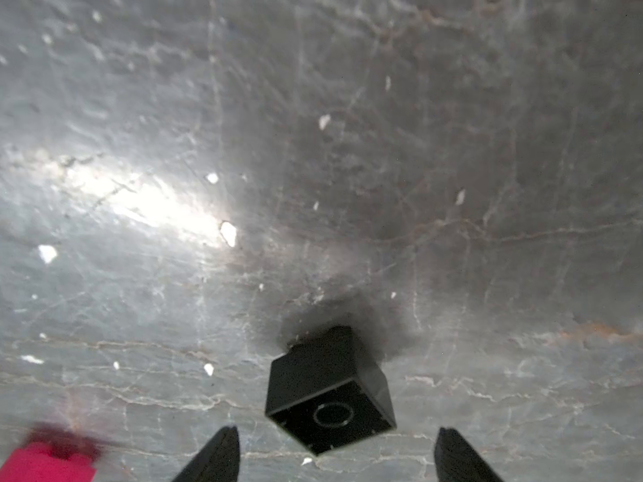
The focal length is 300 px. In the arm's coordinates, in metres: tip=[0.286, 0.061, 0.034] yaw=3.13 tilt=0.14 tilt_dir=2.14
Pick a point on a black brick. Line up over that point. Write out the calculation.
Black brick: pixel (331, 390)
Spot straight below the gripper: (342, 420)
Error right in the image ≈ -0.003 m
Error up in the image ≈ 0.012 m
Image right, in the arm's axes = (cos(yaw), sin(yaw)) = (cos(3.13), sin(3.13)) = (-1.000, 0.012)
Image up, in the arm's axes = (-sin(yaw), cos(yaw)) = (-0.012, -1.000)
Move = error right × image right + error up × image up = -0.003 × (-1.000, 0.012) + 0.012 × (-0.012, -1.000) = (0.003, -0.012) m
Goal = tip + move = (0.286, 0.061) + (0.003, -0.012) = (0.289, 0.049) m
Distance to move = √(0.003² + (-0.012)²) = 0.012 m
Lined up to begin with (within 0.02 m)? 0.012 < 0.02, so yes
